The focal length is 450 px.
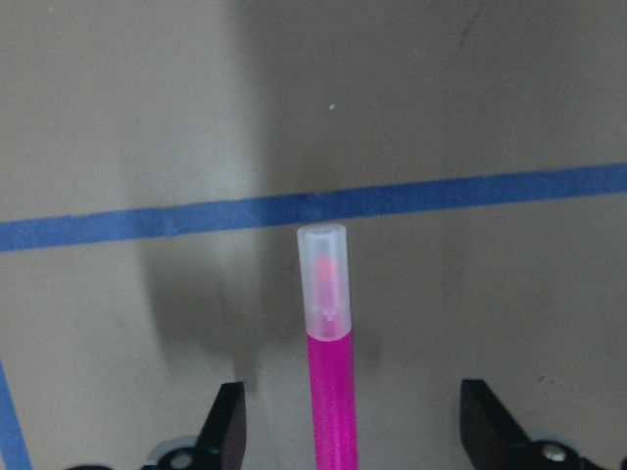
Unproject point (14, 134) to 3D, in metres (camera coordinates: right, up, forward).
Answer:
(-0.095, 0.032, 0.142)

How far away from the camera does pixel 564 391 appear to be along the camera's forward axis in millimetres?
172

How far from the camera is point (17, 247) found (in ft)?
0.49

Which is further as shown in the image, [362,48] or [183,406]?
[183,406]

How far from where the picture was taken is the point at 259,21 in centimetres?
13.7

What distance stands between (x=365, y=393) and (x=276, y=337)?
0.132 ft

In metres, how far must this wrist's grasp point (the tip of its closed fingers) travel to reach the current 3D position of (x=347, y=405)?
0.007

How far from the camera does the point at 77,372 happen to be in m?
0.16

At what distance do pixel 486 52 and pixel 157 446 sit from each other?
180mm

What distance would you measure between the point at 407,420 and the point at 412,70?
4.97 inches

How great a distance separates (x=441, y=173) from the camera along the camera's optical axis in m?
0.15

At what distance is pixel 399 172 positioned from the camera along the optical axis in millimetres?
150

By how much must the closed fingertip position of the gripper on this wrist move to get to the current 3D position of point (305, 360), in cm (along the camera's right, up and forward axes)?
(-1.6, 1.2, 0.5)

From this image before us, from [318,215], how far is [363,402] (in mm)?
74

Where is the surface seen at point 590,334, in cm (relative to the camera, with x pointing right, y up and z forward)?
(10.1, -3.6, 16.7)

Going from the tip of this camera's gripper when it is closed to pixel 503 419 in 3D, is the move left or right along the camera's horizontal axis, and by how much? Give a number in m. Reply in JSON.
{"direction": "right", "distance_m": 0.038}

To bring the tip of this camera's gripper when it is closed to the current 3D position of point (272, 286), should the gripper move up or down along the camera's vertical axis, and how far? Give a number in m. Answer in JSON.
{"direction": "up", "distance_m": 0.040}

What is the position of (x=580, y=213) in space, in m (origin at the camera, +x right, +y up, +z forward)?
(0.091, 0.008, 0.156)

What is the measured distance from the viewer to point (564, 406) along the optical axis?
0.17 meters

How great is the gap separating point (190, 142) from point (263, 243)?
0.04m

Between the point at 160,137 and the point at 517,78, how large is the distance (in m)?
0.12

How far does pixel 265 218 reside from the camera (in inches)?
5.99

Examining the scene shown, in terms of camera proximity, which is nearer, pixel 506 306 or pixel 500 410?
pixel 500 410

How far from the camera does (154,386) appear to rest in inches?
6.51
